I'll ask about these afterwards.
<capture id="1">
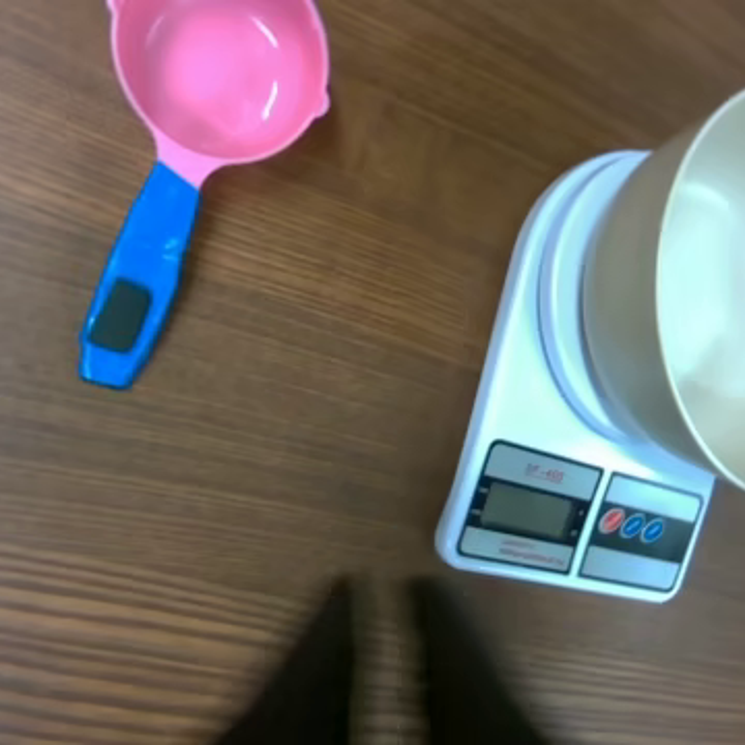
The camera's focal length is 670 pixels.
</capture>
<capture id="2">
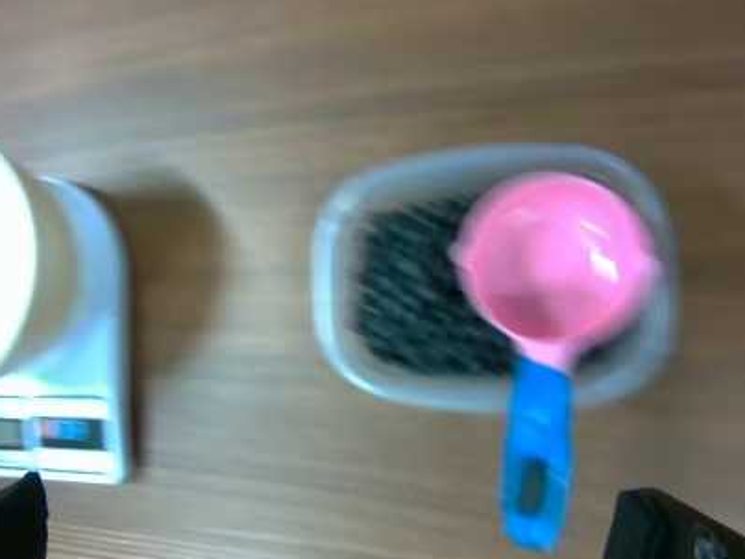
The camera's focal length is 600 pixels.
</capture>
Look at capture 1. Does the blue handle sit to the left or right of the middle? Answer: left
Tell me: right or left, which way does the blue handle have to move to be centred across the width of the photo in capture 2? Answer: left
